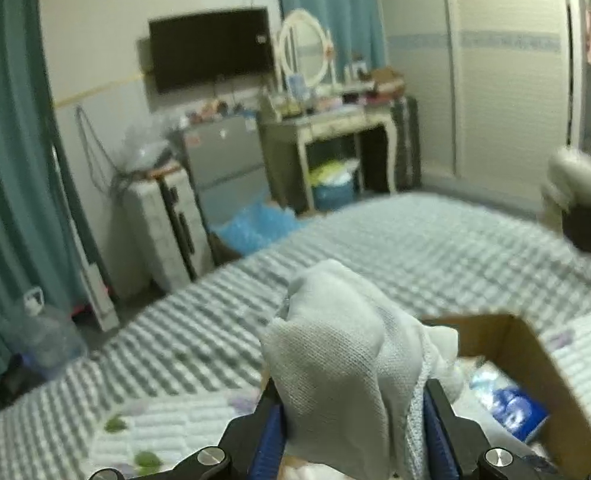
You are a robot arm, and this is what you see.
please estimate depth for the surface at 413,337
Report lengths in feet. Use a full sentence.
The surface at 413,337 sits 0.4 feet from the camera.
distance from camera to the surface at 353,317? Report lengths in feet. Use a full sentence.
The surface at 353,317 is at a depth of 0.3 feet.
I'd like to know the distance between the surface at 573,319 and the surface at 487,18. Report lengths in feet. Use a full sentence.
As the crow flies, the surface at 573,319 to the surface at 487,18 is 7.2 feet.
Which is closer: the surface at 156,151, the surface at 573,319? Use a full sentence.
Depth-wise, of the surface at 156,151 and the surface at 573,319, the nearer is the surface at 573,319.
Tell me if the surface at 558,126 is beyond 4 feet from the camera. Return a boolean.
true
